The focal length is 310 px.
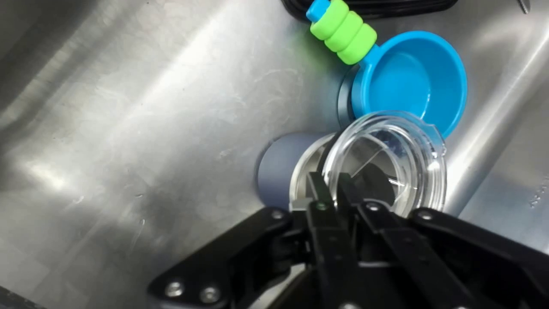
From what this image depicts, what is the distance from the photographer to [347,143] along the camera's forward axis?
7.19 inches

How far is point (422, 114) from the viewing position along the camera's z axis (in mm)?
359

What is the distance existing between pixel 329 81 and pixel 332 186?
0.181 metres

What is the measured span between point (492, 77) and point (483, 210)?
0.548ft

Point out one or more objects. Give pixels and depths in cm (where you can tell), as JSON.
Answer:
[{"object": "upright navy mug", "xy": [277, 172]}, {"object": "glossy blue scoop", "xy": [405, 79], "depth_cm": 34.6}, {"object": "sink", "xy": [171, 162], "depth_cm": 28.5}, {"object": "clear round lid", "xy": [388, 157]}]

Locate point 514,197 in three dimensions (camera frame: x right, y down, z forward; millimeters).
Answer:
(318, 55, 417)

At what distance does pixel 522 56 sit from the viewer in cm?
39.5

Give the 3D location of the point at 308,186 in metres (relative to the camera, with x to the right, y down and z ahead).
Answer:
(0.017, 0.016, 0.161)

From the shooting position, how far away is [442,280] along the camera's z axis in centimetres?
7.8

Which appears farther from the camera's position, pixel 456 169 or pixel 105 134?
pixel 456 169

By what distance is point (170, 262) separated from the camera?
29.6cm

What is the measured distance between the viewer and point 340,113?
33.0 cm

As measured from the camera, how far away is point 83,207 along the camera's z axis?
0.268 meters

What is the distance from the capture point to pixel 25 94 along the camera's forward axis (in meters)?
0.242

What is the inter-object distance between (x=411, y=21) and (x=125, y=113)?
305mm

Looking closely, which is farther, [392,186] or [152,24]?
[152,24]

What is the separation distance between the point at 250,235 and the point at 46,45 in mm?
242
